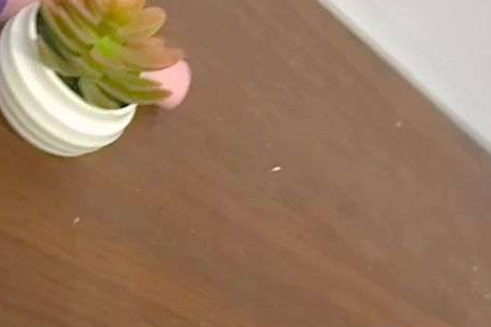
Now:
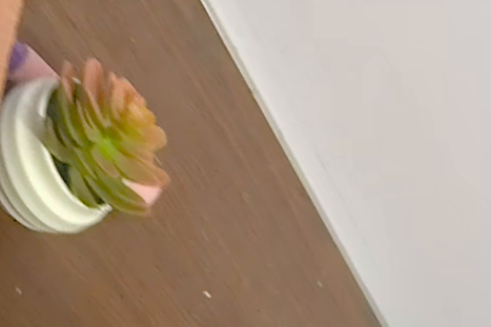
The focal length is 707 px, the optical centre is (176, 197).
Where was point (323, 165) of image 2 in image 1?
[369, 6]
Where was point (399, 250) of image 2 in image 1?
[476, 65]
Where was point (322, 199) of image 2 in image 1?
[379, 42]
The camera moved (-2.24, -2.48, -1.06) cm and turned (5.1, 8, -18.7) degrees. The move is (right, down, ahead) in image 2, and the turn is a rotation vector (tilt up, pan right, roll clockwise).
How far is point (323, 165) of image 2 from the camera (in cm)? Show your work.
In image 1: (369, 6)
Lens distortion: small, but non-square pixels can throw off triangulation
Depth ≈ 65.3 cm
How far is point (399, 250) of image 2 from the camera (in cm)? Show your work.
In image 1: (476, 65)
Lens distortion: small, but non-square pixels can throw off triangulation
Depth ≈ 69.6 cm
